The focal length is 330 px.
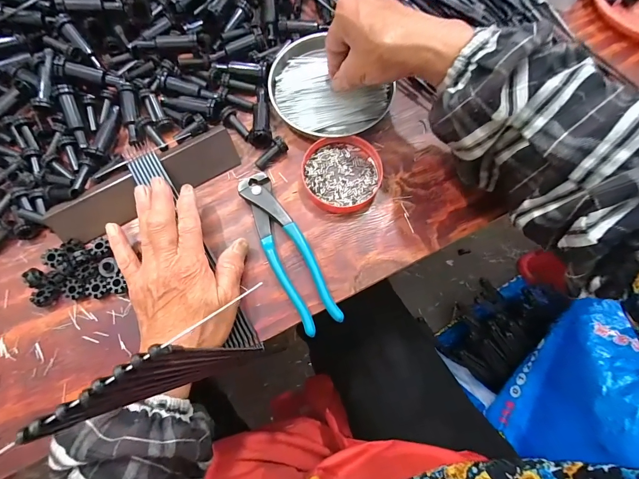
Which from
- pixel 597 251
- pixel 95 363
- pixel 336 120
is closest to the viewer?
pixel 597 251

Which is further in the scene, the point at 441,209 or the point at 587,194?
the point at 441,209

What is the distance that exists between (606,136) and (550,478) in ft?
0.690

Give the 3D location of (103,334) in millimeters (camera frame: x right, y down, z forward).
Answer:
(-201, 89, 295)

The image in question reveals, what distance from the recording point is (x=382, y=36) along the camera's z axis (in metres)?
0.277

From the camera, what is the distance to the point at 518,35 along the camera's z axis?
0.764 feet

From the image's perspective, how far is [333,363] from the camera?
456mm

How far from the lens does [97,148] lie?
330 millimetres

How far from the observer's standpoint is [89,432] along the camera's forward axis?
209 mm

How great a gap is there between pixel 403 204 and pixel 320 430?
1.310 ft

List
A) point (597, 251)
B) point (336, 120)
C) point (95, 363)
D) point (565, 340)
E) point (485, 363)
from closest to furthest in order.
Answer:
point (597, 251), point (95, 363), point (336, 120), point (565, 340), point (485, 363)

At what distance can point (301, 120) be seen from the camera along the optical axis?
368 millimetres

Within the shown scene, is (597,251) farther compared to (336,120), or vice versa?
(336,120)

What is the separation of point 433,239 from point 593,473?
0.670 ft

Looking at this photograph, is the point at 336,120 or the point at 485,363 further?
the point at 485,363

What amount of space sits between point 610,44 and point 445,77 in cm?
30.1

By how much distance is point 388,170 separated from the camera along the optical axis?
1.174 feet

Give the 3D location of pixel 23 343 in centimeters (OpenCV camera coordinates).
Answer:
(-27.5, 9.7, 29.2)

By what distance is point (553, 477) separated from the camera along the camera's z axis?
0.623ft

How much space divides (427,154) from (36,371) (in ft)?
1.423

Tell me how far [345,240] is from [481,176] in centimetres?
14.0

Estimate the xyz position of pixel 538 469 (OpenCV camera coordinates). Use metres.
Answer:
(0.130, 0.137, 0.198)

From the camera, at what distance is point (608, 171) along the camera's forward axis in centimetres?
23.0
